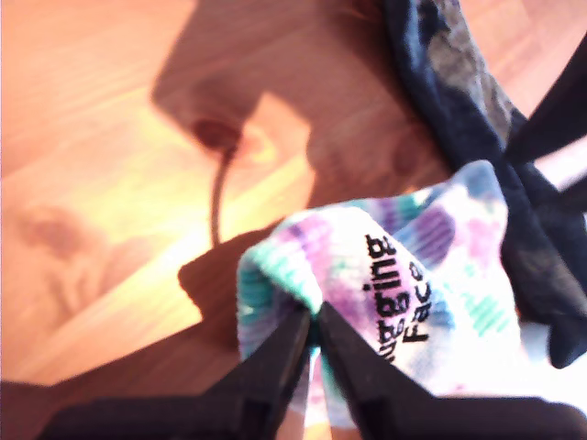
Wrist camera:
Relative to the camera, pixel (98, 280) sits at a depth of 14 cm.
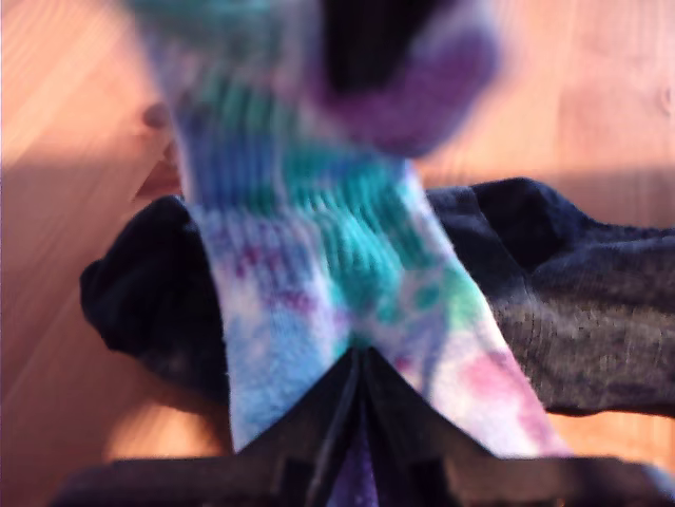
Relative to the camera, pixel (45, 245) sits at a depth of 16 cm.
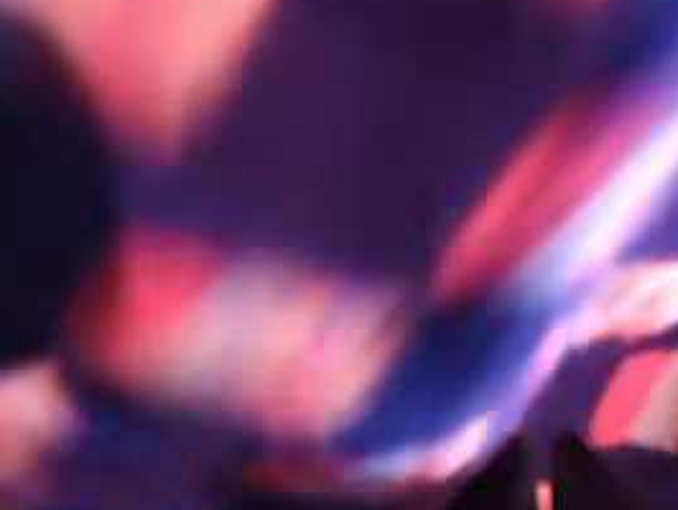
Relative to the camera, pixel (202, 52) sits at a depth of 16 cm.
